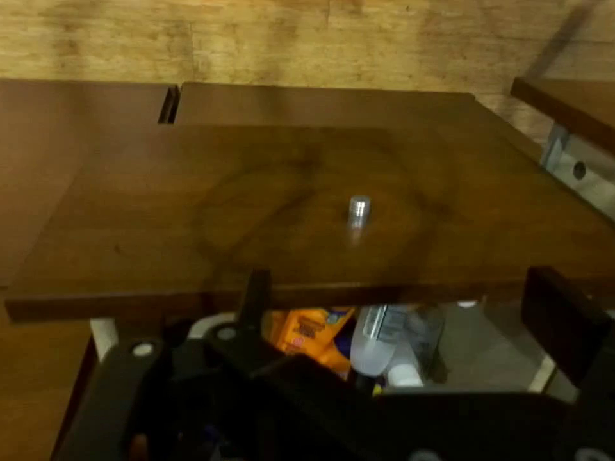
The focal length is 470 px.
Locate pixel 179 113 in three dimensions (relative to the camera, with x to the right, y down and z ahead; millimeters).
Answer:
(-244, -224, 897)

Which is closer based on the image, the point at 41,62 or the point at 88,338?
the point at 88,338

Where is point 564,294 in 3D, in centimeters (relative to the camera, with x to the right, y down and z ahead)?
(7.4, 1.8, 13.6)

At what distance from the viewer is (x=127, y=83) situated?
105.8 centimetres

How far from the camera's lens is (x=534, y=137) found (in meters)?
1.312

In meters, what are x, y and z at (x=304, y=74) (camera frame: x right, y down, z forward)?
(-0.007, -0.372, 1.121)

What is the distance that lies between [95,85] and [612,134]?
3.325 ft

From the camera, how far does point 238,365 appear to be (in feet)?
0.337

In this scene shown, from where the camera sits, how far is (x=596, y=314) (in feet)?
0.412

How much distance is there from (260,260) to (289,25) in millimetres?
958

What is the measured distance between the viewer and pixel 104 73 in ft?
3.453

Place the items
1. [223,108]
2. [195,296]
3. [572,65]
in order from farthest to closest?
[572,65] > [223,108] > [195,296]

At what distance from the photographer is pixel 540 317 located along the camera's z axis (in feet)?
0.490

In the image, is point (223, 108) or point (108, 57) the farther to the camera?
point (108, 57)

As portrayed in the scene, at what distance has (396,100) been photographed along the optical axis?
1085 millimetres

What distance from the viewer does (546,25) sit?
1.151m

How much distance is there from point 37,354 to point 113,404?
14.67 inches

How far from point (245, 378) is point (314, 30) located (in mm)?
1089

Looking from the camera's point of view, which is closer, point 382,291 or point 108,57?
point 382,291

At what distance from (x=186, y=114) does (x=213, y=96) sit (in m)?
0.131

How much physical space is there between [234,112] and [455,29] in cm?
58.4

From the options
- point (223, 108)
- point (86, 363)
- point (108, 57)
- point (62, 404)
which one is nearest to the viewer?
point (62, 404)

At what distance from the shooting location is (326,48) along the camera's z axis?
109.6cm
